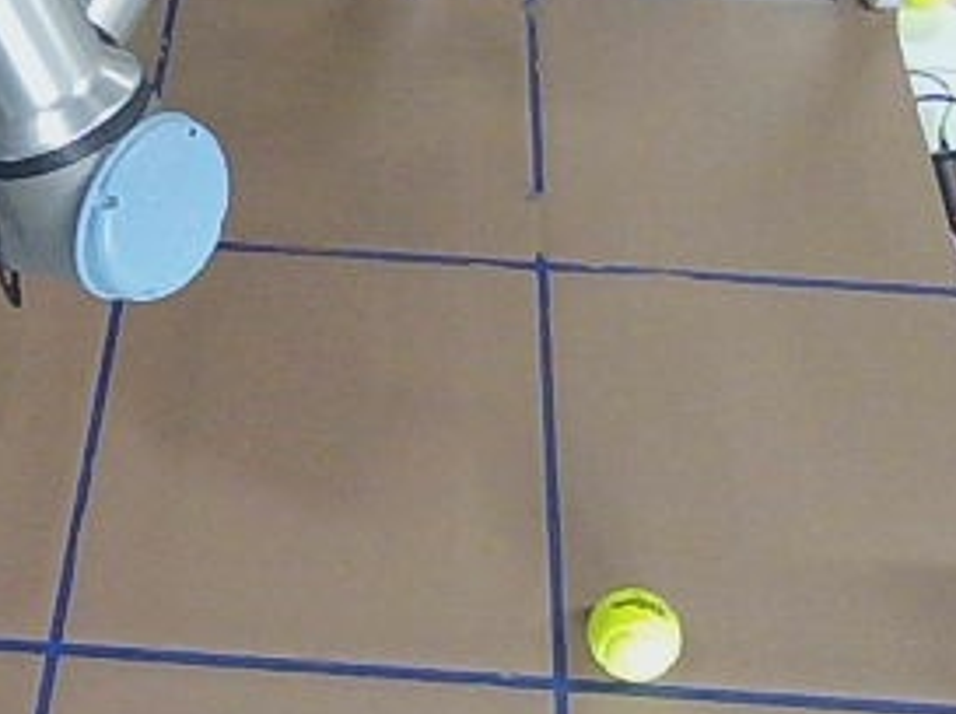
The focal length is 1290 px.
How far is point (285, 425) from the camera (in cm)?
113.2
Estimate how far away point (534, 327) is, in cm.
119.4
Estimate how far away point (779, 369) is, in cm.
117.2
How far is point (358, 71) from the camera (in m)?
1.380
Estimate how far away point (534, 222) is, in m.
1.266
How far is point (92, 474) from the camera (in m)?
1.112
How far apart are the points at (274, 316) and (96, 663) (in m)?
0.354
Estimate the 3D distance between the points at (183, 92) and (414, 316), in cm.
36.2
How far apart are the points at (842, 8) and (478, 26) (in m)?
0.406
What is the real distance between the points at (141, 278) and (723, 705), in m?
0.573
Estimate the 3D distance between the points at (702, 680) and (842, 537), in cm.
18.4
